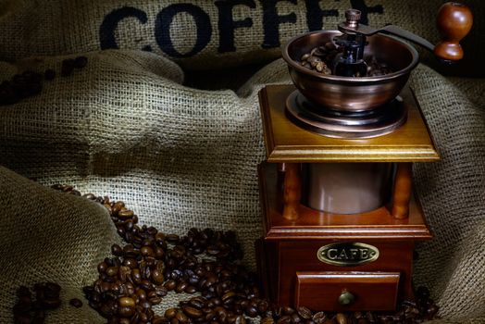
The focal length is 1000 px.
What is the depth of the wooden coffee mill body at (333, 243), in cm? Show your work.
Endpoints: (291, 84), (291, 306)
Physical span ≈ 17.6 cm
Span in pixels = 306 − 84 = 222 px
Depth = focal length × physical span / span in pixels = 1000 × 17.6 / 222 = 79.3 cm
